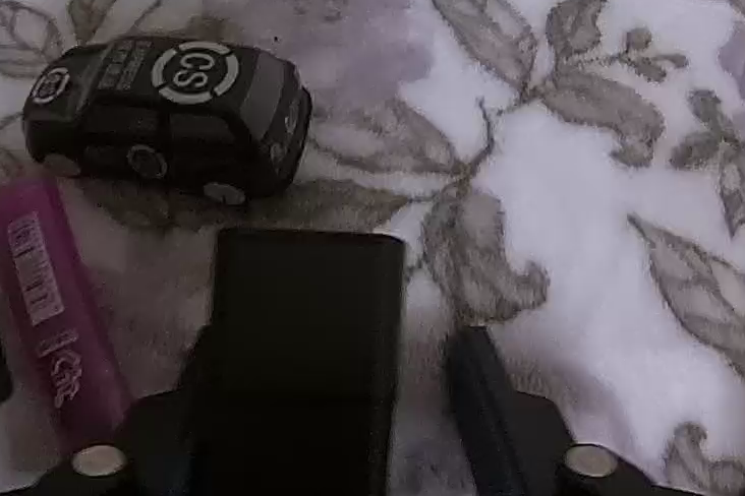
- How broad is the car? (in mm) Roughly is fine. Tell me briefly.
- To fit around the car, the fingers should spread 34 millimetres.
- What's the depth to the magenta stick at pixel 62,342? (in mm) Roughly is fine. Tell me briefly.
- Along the camera's viewing axis, the magenta stick at pixel 62,342 is 117 millimetres out.
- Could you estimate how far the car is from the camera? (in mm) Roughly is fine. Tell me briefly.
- The camera is separated from the car by 128 millimetres.
